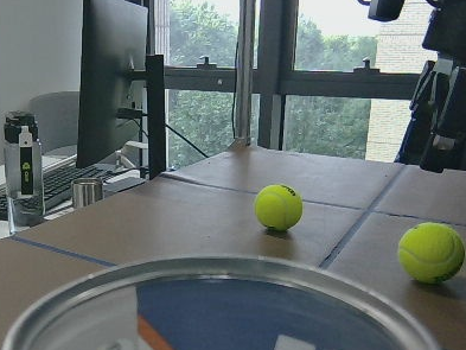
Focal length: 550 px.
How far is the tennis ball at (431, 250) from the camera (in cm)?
60.5
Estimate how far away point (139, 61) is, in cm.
132.0
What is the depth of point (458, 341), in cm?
50.0
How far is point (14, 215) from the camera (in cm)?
102.4
